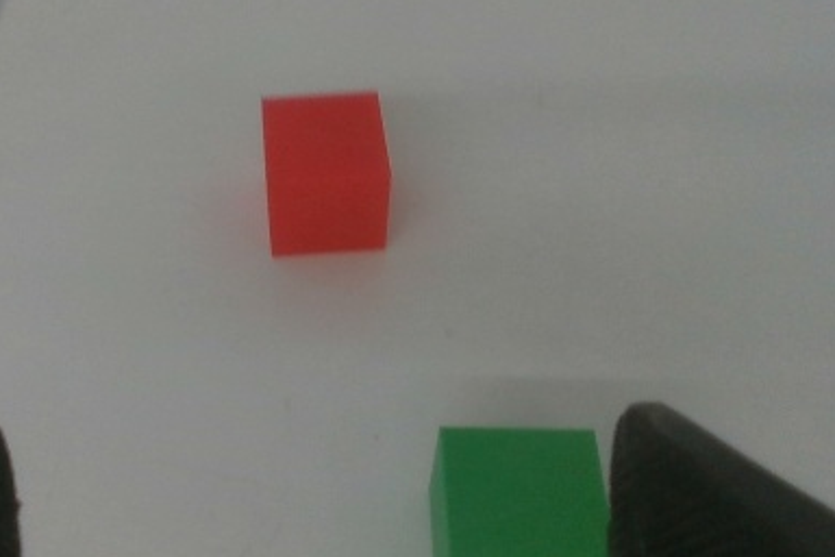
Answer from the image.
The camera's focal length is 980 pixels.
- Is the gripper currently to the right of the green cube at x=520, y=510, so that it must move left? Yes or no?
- no
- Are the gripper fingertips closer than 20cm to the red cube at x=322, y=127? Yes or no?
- no
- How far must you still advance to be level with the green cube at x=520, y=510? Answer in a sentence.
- Measured along the approach axis, the fingertips are short of the green cube at x=520, y=510 by 15.9cm.
